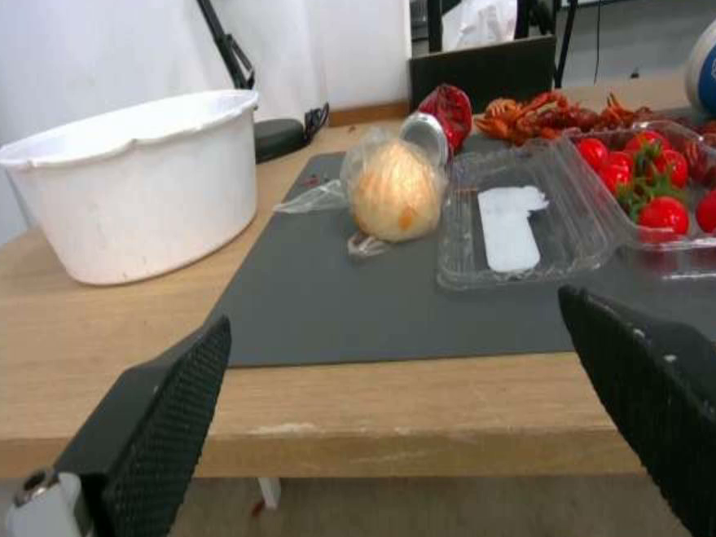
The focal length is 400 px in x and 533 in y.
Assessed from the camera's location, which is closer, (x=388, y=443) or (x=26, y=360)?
(x=388, y=443)

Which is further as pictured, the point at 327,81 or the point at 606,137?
the point at 327,81

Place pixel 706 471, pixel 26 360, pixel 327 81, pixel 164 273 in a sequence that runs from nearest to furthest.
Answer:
pixel 706 471 < pixel 26 360 < pixel 164 273 < pixel 327 81

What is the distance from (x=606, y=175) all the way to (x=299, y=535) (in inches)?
37.87

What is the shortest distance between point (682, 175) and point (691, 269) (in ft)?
0.323

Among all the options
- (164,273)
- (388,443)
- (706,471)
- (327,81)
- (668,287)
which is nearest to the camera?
(706,471)

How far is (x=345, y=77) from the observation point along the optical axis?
72.3 centimetres

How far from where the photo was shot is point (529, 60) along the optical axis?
62.7 cm

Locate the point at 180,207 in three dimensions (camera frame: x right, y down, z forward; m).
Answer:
(-0.146, -0.038, 0.327)

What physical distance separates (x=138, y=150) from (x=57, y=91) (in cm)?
72.2

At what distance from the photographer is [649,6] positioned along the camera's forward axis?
2285 millimetres

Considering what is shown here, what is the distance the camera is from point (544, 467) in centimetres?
17.3

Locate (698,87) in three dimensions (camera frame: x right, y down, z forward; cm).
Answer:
(37.6, -15.0, 43.7)

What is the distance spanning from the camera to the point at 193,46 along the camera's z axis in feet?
2.502

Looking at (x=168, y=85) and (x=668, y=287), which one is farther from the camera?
(x=168, y=85)

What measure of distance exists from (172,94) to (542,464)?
836 mm

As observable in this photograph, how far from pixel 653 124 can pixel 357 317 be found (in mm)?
324

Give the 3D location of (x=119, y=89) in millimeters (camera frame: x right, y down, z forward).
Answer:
(-482, -271, 801)

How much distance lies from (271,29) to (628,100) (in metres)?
0.607

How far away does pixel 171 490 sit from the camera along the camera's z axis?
0.276 ft

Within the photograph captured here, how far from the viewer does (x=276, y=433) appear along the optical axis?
0.622ft

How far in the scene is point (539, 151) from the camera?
0.382m

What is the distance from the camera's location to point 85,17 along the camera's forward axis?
2.503 feet
